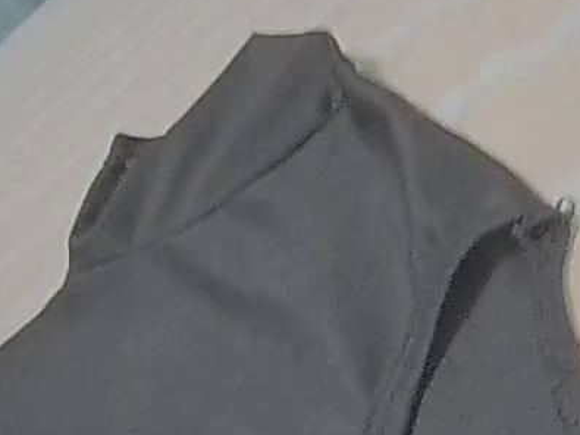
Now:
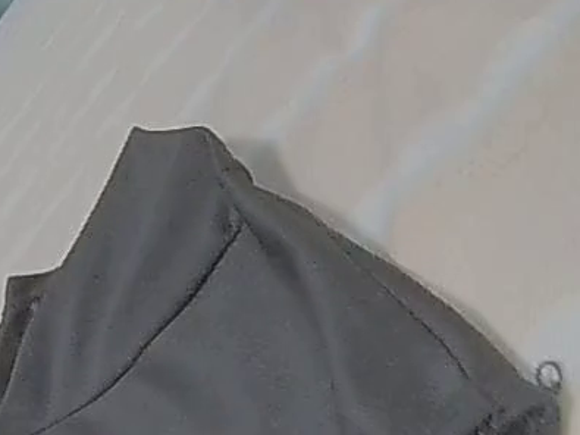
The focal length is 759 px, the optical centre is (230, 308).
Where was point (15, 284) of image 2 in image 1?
[121, 141]
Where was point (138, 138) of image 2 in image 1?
[258, 40]
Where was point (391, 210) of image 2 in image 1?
[464, 109]
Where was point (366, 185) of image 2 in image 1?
[447, 92]
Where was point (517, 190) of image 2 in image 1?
[564, 101]
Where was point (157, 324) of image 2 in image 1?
[253, 172]
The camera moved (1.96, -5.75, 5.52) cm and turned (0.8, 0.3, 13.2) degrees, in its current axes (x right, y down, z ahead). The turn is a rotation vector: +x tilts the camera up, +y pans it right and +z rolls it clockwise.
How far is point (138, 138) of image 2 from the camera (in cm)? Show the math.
Match in image 1: (258, 40)
Lens distortion: too large to triangulate
Depth: about 30.5 cm
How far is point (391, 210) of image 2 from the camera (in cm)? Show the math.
Match in image 1: (464, 109)
Lens distortion: too large to triangulate
Depth: about 20.6 cm
